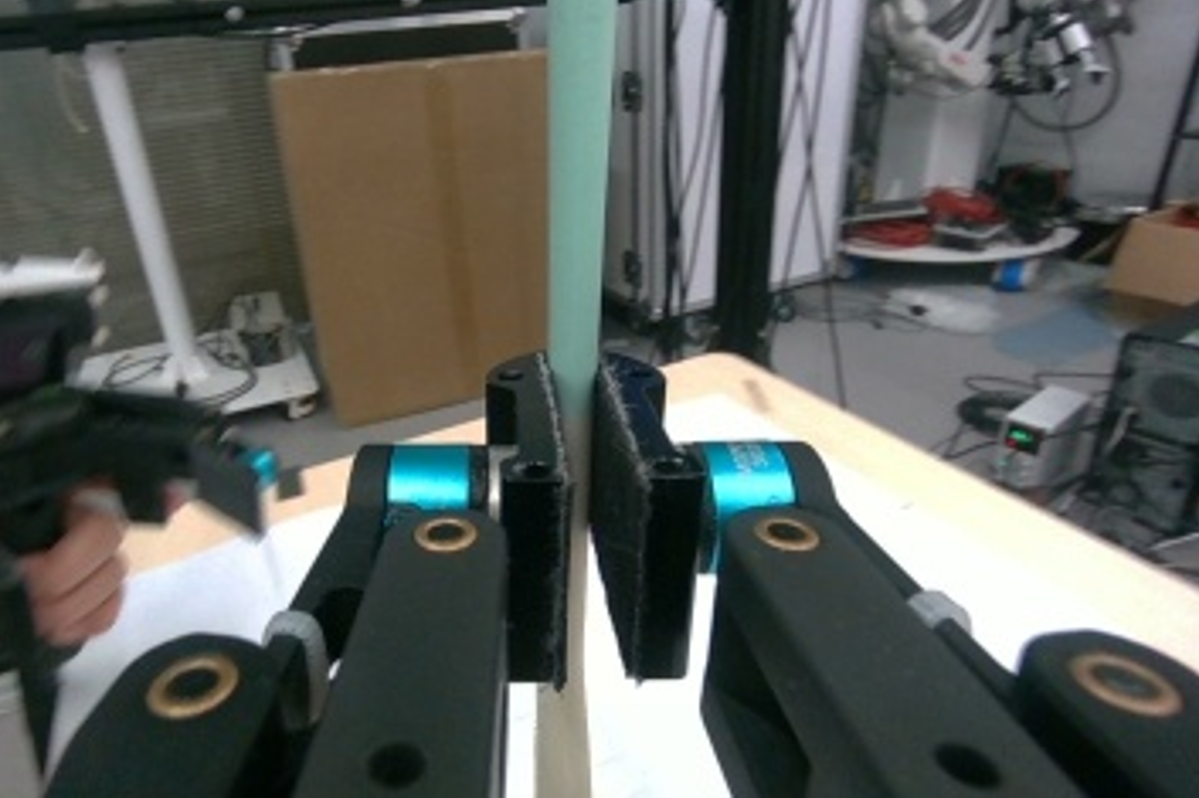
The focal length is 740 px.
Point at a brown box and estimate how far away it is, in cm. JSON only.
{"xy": [409, 137], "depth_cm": 177.6}
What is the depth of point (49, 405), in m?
0.271
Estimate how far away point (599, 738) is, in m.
0.342
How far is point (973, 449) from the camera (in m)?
1.721
